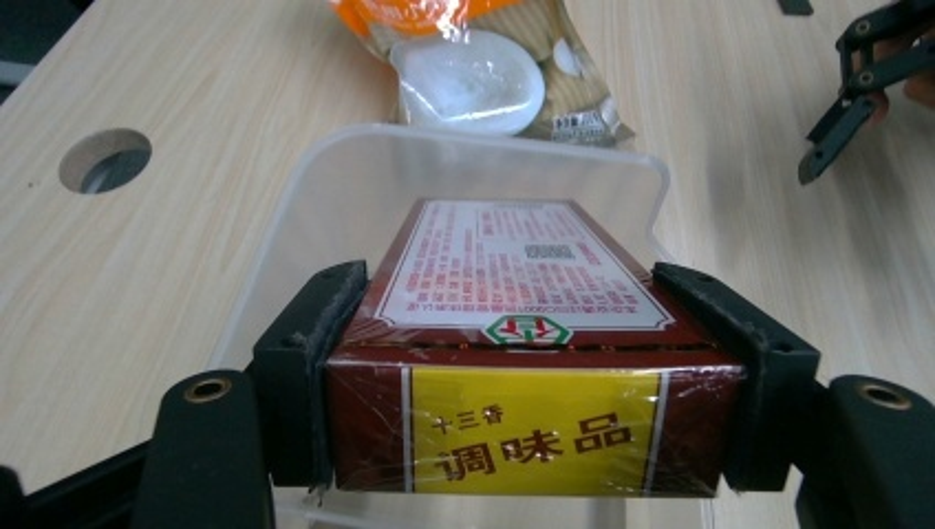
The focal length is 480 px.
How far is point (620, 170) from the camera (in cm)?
16.5
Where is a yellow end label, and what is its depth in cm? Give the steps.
Position in the image: (517, 430)
Edge pixels: (410, 429), (650, 433)
Size in pixels = √((650 − 410)² + (433 − 429)²) = 240 px
Physical size ≈ 3.4 cm
Depth = focal length × physical size / size in pixels = 480 × 3.4 / 240 = 6.8 cm
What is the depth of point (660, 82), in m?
0.317
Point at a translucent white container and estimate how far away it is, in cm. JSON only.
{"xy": [378, 166], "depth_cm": 17.9}
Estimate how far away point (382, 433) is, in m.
0.068
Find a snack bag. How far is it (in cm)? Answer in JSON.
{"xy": [488, 58], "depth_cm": 28.0}
